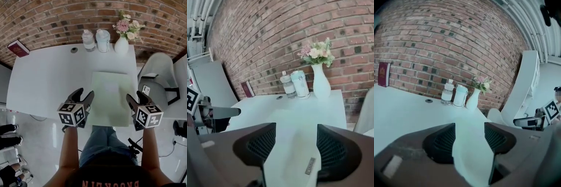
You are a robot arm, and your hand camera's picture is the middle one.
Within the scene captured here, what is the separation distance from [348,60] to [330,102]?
27.8cm

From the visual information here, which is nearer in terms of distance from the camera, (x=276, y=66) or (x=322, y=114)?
(x=322, y=114)

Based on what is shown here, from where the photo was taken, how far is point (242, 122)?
0.518m

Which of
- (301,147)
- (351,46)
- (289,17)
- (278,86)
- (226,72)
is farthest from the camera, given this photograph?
(226,72)

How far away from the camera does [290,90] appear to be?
51.1cm

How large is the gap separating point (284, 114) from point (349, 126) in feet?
2.032

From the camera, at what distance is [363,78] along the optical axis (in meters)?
0.280

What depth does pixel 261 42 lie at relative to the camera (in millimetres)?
575

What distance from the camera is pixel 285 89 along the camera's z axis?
52.0cm

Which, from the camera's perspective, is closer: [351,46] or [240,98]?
[351,46]

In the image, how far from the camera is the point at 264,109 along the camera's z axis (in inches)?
22.48

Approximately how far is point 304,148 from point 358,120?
298mm

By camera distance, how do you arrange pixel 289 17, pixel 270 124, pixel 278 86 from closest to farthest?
pixel 270 124
pixel 289 17
pixel 278 86

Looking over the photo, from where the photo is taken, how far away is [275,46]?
526 mm

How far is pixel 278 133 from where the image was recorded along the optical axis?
1.040 ft

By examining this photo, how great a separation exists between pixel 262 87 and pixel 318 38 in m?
0.709

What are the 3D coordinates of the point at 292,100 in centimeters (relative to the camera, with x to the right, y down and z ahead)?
(8.3, 4.9, 52.2)

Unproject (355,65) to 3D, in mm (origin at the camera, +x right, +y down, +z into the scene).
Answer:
(434, -159, 283)

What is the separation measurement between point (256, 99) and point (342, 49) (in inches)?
35.66

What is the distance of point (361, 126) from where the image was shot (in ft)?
0.656

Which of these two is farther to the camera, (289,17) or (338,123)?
(289,17)

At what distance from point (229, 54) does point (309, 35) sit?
1.170 meters

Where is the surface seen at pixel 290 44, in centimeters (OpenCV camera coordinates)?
(5.5, -34.1, 45.7)
